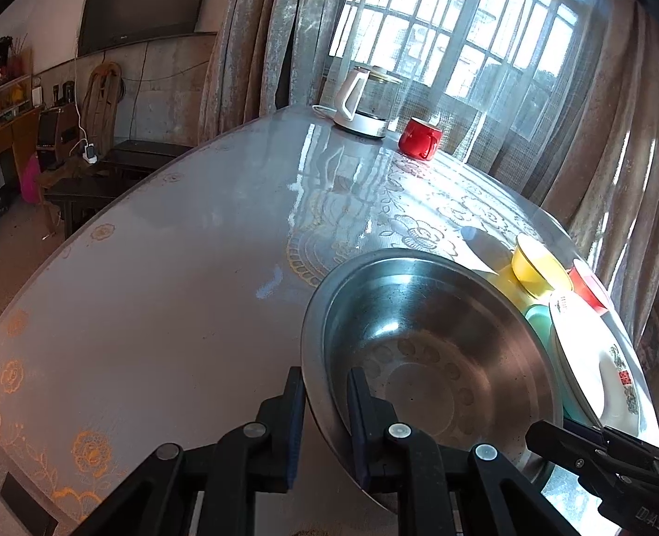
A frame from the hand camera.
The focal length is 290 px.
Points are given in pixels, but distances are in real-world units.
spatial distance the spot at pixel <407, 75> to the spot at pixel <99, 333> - 1.231 m
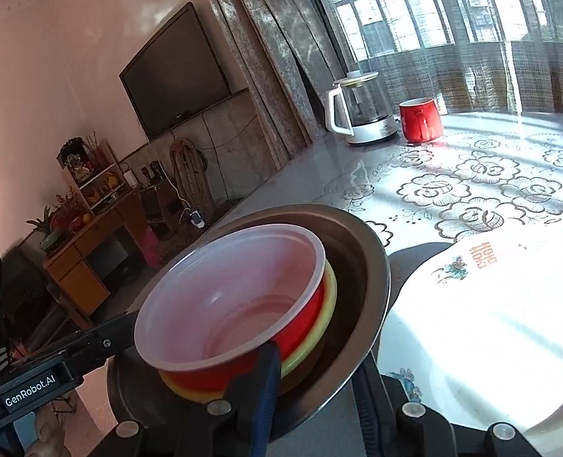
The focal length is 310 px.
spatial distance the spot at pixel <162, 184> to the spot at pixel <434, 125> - 2.073 m
